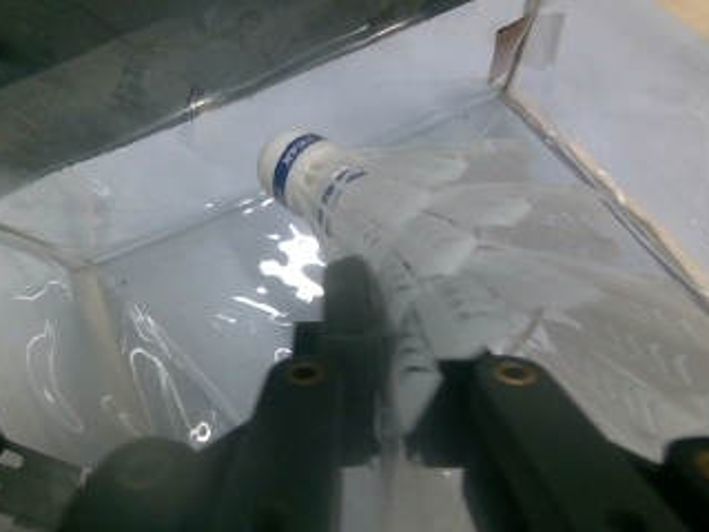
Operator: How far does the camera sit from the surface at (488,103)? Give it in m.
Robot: The camera is 0.27 metres from the surface at (488,103).
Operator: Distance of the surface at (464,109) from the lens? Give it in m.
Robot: That's 0.27 metres.
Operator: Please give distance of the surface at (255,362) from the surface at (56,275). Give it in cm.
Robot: approx 11 centimetres
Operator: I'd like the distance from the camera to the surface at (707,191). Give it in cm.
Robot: 25 centimetres or so.
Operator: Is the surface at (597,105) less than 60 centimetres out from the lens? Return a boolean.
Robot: True
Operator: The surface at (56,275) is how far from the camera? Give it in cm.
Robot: I'd say 22 centimetres.
